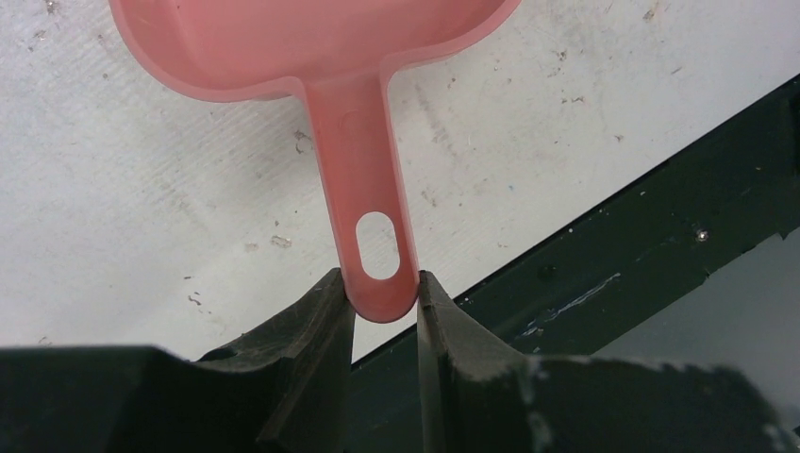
Query: Compare the depth of the handle near (x=345, y=101) and the pink dustpan near (x=228, y=51). Which is farther? Reply in plain English.
Result: Measured from the camera, the farther of the handle near (x=345, y=101) and the pink dustpan near (x=228, y=51) is the pink dustpan.
Query: How long is the handle near (x=345, y=101) in actual size? A rough figure will do. Reply in plain English.
Result: The object referred to as the handle near (x=345, y=101) is roughly 8cm long.
Query: How far is it from the pink dustpan near (x=228, y=51) over to the handle near (x=345, y=101)? A rough figure will do. Reply in plain English.
Result: In the real scene, the pink dustpan near (x=228, y=51) and the handle near (x=345, y=101) are separated by 7cm, point to point.
Query: Does the handle near (x=345, y=101) surpass 5cm in width?
Result: No.
